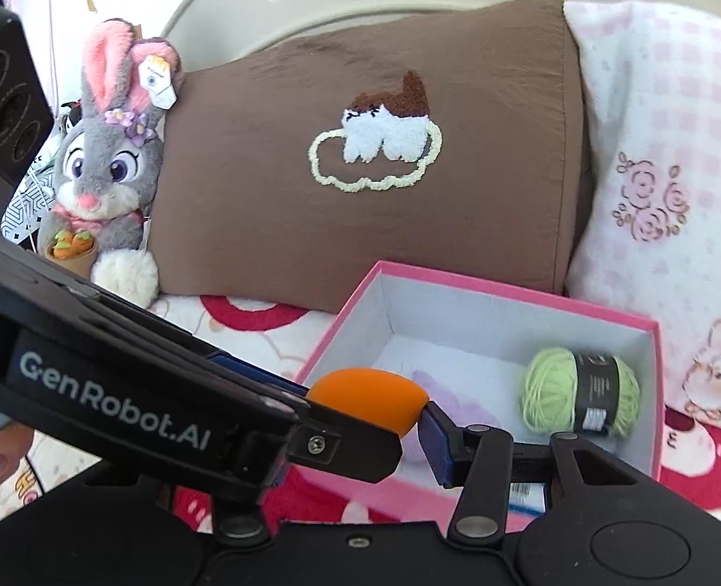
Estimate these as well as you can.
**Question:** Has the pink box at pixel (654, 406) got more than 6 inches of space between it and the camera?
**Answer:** yes

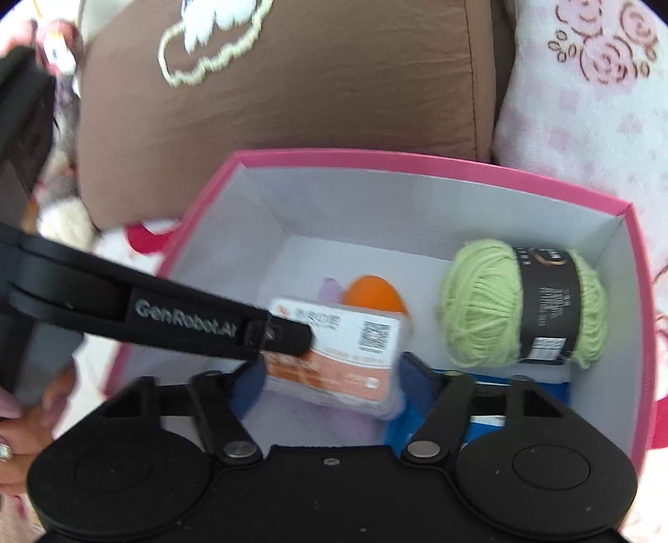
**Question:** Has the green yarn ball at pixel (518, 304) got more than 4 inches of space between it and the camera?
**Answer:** yes

